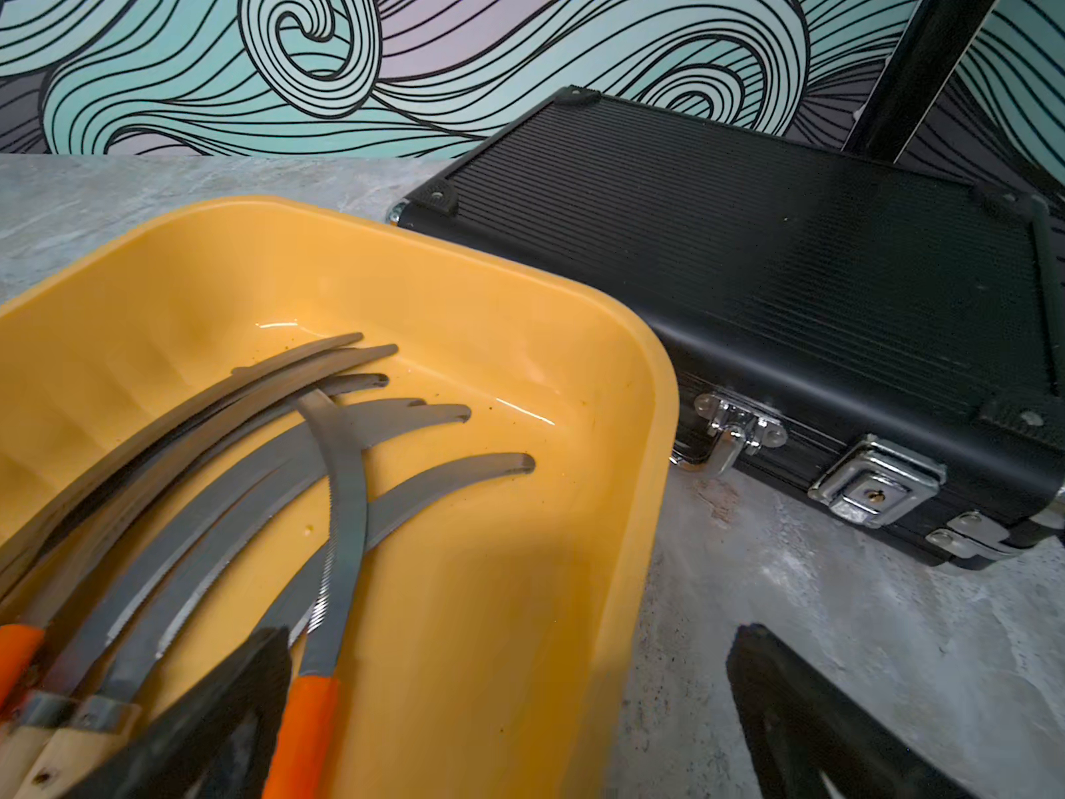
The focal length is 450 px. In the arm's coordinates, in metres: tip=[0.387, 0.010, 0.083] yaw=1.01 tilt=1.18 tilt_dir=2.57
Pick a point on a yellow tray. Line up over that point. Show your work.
Yellow tray: at (482, 670)
Where the gripper would land: (496, 709)
Gap right in the image ≈ -0.005 m
Gap up in the image ≈ 0.011 m
Image right, in the arm's axes = (cos(yaw), sin(yaw)) = (cos(1.01), sin(1.01)) = (0.532, 0.847)
Image up, in the arm's axes = (-sin(yaw), cos(yaw)) = (-0.847, 0.532)
Move = gap right · image right + gap up · image up = -0.005 · (0.532, 0.847) + 0.011 · (-0.847, 0.532) = (-0.012, 0.002) m
New position = tip + move = (0.387, 0.010) + (-0.012, 0.002) = (0.375, 0.012) m
Distance to move = √((-0.012)² + 0.002²) = 0.012 m
Lined up to begin with (within 0.02 m)? 0.012 < 0.02, so yes
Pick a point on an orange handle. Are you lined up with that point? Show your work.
Orange handle: at (304, 739)
Where the gripper would land: (496, 709)
Gap right in the image ≈ -0.060 m
Gap up in the image ≈ -0.009 m
Image right, in the arm's axes = (cos(yaw), sin(yaw)) = (cos(1.01), sin(1.01)) = (0.532, 0.847)
Image up, in the arm's axes = (-sin(yaw), cos(yaw)) = (-0.847, 0.532)
Move = gap right · image right + gap up · image up = -0.060 · (0.532, 0.847) + (-0.009) · (-0.847, 0.532) = (-0.024, -0.056) m
New position = tip + move = (0.387, 0.010) + (-0.024, -0.056) = (0.363, -0.046) m
Distance to move = √((-0.024)² + (-0.056)²) = 0.061 m
Lined up (within 0.02 m)? 0.061 ≥ 0.02, so no
